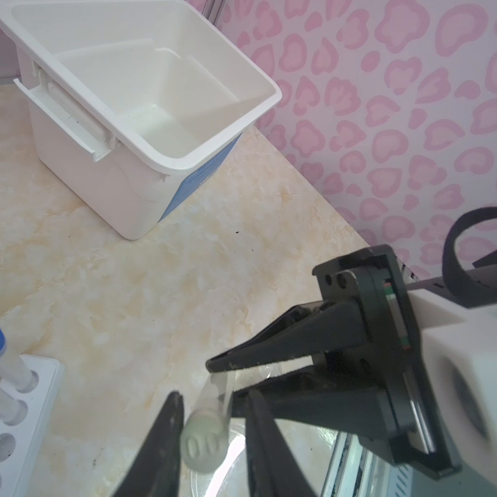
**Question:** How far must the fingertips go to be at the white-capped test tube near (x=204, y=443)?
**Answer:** 0.010 meters, roughly.

